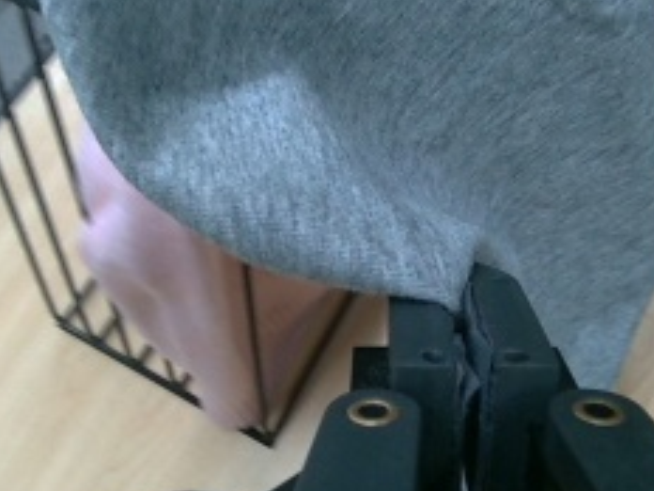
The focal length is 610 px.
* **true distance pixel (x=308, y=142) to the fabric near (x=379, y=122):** 1.4 cm
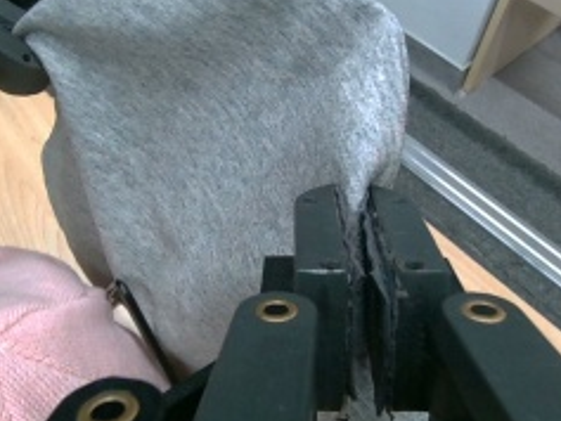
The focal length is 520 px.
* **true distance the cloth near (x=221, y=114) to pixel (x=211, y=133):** 0.7 cm
